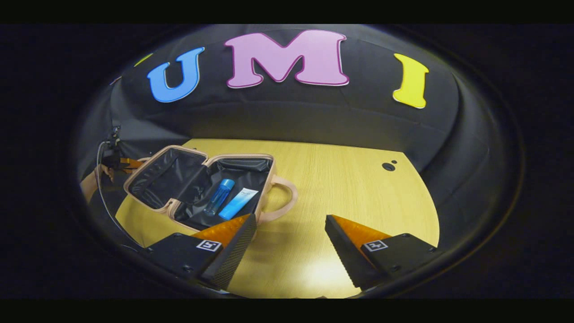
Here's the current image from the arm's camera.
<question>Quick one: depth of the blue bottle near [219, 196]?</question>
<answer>34 centimeters</answer>
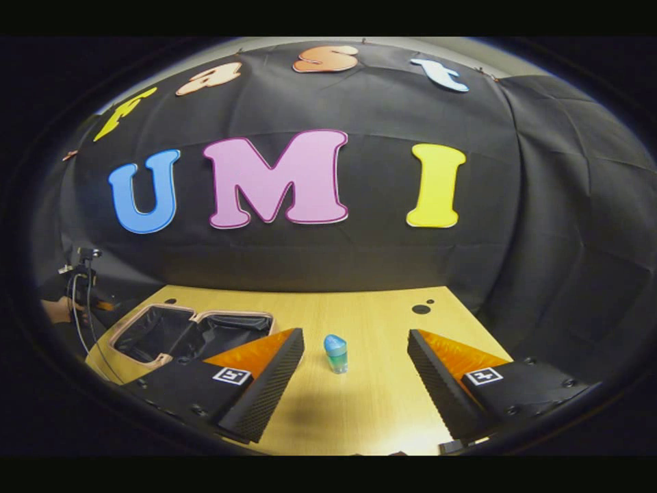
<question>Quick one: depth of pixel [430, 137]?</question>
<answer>42 centimeters</answer>
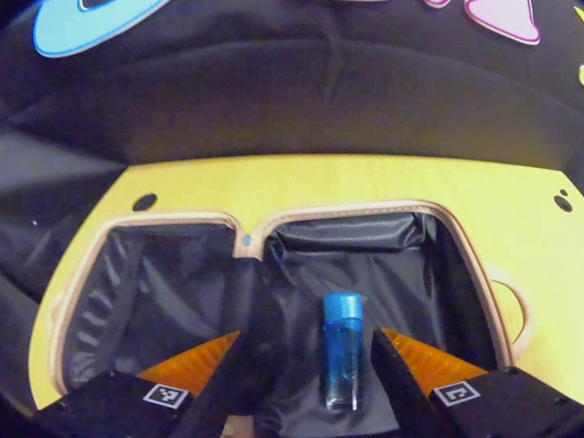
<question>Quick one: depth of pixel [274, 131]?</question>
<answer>42 centimeters</answer>
